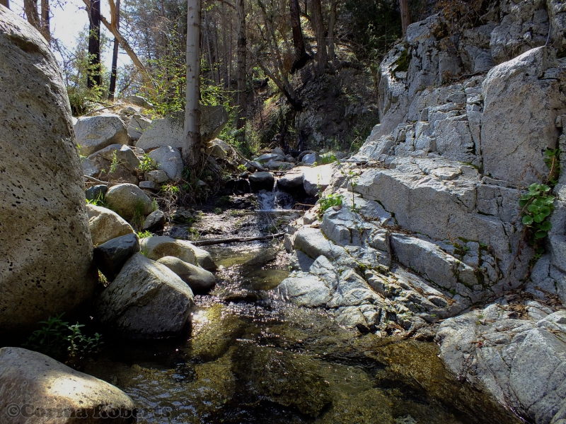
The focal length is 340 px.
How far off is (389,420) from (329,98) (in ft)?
58.1

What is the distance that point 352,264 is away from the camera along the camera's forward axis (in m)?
4.52

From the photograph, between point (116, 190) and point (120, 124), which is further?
point (120, 124)

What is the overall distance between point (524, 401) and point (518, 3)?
6767 millimetres

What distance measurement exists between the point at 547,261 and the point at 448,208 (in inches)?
46.1

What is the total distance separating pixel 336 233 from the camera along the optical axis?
5.09 meters

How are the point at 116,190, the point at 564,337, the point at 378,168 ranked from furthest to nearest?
the point at 116,190 > the point at 378,168 > the point at 564,337

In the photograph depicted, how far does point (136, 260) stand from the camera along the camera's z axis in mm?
3834

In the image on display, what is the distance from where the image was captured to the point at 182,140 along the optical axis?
33.1ft

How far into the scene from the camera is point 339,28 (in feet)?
68.4

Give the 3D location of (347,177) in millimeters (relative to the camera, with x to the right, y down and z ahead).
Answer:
(1159, -621, 6184)

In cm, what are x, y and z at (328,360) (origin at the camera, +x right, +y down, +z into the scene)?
(43, 140, 322)

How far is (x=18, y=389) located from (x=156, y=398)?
0.94 m

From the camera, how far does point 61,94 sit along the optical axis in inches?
135

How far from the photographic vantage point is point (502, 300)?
367 centimetres

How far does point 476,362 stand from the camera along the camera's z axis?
295 cm

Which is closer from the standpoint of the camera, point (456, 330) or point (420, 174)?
point (456, 330)

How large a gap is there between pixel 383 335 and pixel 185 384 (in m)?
2.01

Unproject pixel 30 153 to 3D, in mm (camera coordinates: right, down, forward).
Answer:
(-2257, -521, 3049)

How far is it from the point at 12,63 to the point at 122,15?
826 inches

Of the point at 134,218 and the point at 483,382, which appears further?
the point at 134,218

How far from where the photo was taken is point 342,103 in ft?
58.7

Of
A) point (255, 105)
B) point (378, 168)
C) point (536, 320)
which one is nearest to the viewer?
point (536, 320)
